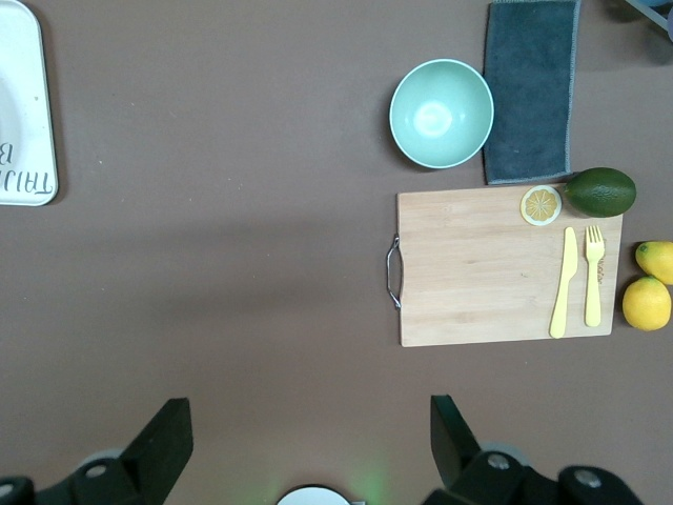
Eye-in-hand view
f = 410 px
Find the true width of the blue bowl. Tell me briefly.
The blue bowl measures 13.1 centimeters across.

